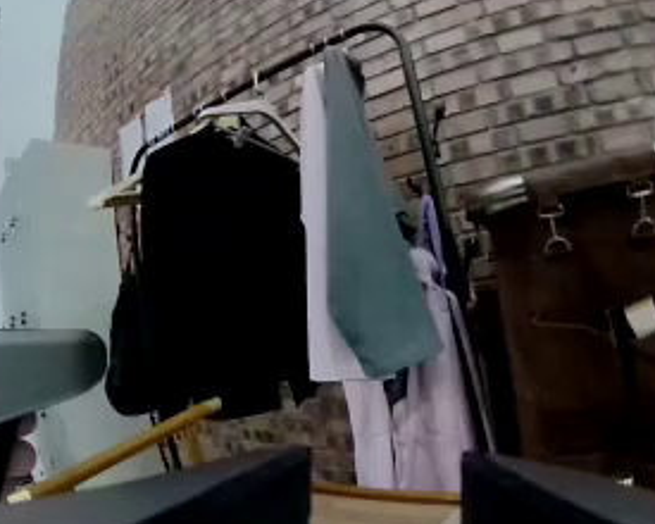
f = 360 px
Next: depth of pixel column 96, row 34 minus depth of pixel column 565, row 320. Answer in inches.
Answer:
55.9
Which is more close to camera, pixel column 579, row 134 or pixel column 363, row 51?
Answer:
pixel column 579, row 134
Along the viewing direction, how far away is pixel column 603, row 25 in inches?
Answer:
23.6
How far does the camera sit from pixel column 160, row 15 in inches?
Answer:
56.5
Depth estimate for pixel column 60, row 360, please. Answer in inches.
Answer:
5.3
